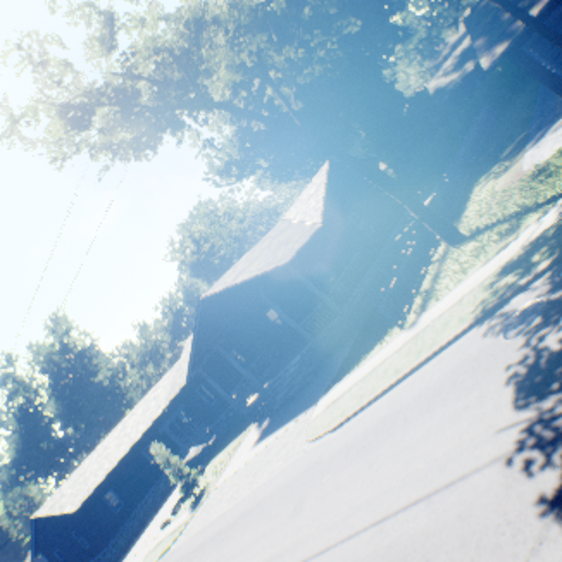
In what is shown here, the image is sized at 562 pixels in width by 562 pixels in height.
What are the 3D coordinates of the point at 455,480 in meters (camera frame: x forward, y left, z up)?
(10.24, -2.74, -3.10)

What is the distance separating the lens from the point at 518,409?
10168mm

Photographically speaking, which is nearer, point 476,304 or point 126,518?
point 476,304

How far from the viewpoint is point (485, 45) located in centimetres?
2371

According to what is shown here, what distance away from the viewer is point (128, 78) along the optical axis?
18934mm

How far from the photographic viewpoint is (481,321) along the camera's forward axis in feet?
47.6

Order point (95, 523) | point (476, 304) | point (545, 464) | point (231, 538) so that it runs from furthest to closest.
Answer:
point (95, 523) → point (231, 538) → point (476, 304) → point (545, 464)

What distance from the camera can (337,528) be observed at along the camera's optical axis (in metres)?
12.9

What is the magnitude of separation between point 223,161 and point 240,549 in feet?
125

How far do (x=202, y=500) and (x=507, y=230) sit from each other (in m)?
19.6

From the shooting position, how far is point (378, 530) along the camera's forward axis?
37.1 ft

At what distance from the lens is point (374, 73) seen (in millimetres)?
46326

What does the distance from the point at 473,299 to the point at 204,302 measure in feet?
56.6

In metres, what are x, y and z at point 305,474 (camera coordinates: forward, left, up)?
(17.59, -0.55, -5.43)

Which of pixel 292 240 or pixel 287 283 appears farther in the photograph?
pixel 287 283

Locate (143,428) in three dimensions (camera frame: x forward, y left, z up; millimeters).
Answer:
(48913, 12062, -12208)

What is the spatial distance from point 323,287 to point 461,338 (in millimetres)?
18132

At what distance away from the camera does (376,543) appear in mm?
10982

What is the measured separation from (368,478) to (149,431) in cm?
3991

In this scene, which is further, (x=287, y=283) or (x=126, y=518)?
(x=126, y=518)

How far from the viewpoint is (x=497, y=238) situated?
18.5m

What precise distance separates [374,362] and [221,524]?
853cm

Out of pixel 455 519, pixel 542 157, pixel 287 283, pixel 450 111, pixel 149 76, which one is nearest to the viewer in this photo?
pixel 455 519
